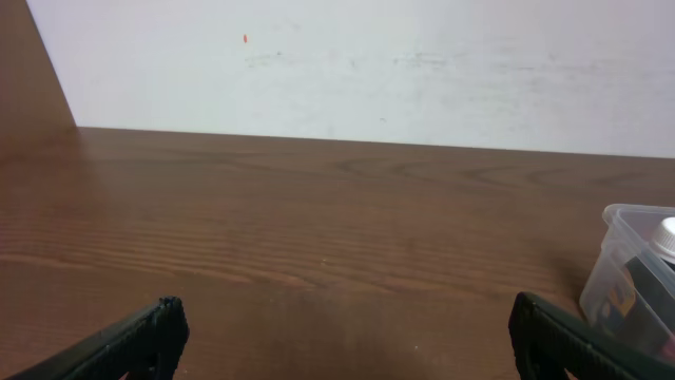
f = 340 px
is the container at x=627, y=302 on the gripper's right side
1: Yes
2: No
1
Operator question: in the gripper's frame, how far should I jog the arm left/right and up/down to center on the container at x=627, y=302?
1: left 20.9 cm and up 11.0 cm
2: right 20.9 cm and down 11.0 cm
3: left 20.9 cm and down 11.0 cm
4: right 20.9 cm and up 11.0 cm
2
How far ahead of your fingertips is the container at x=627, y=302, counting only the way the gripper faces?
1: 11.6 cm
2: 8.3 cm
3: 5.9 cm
1
